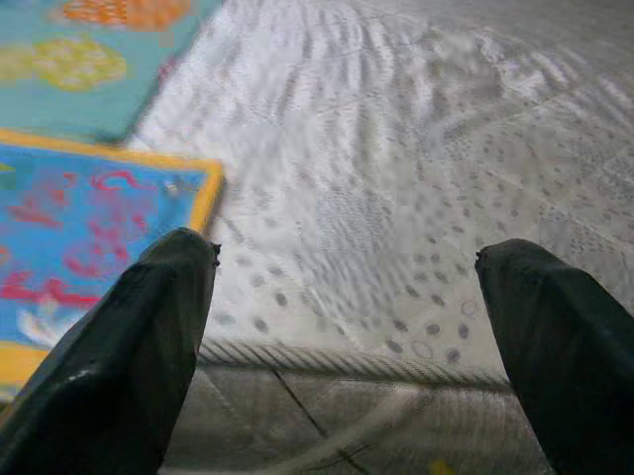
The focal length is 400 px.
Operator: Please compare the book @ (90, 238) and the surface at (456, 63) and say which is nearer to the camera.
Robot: book @ (90, 238)
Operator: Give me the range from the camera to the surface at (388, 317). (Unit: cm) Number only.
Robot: 20.1
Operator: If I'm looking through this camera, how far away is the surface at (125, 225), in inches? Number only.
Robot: 8.3
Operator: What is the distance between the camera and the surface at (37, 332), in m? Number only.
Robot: 0.160
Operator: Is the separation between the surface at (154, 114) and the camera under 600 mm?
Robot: yes
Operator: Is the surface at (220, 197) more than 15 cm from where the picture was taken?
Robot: yes
